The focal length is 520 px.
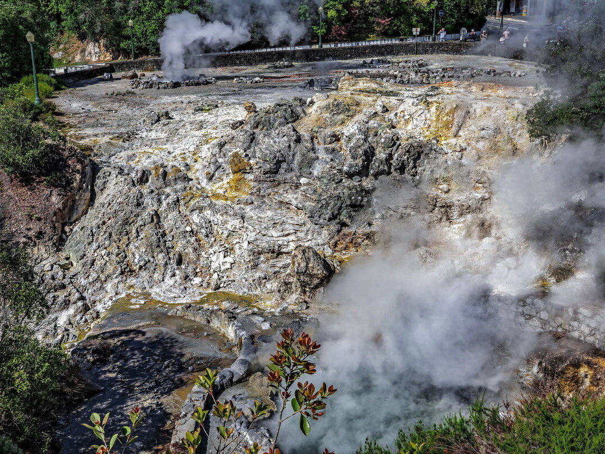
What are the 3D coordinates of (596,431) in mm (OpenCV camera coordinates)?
(3077, 2136, 5471)

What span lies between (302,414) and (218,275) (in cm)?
778

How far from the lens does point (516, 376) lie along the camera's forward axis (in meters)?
7.86

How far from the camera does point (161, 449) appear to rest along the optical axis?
7091 millimetres

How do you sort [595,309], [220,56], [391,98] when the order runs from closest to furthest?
[595,309] < [391,98] < [220,56]

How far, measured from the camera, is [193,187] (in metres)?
12.7

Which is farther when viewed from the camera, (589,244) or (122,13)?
(122,13)

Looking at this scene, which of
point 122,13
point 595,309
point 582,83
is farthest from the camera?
point 122,13

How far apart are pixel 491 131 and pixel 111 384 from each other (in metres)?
9.56

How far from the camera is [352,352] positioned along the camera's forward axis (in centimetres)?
865

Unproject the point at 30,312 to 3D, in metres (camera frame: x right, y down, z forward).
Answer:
(-4.47, 1.40, 8.56)

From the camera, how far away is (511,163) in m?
11.6

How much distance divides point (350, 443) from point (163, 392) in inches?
124

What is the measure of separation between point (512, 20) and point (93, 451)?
30463mm

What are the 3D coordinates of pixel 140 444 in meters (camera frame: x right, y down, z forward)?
(-2.22, 2.99, 7.15)

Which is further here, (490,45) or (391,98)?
(490,45)

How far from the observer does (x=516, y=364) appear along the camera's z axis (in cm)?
805

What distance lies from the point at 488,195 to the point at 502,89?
404cm

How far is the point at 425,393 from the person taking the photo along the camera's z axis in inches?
303

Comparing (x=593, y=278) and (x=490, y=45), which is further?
(x=490, y=45)

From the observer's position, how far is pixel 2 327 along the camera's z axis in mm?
7934

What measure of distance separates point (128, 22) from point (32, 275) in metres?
22.0

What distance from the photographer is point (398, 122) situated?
42.7ft
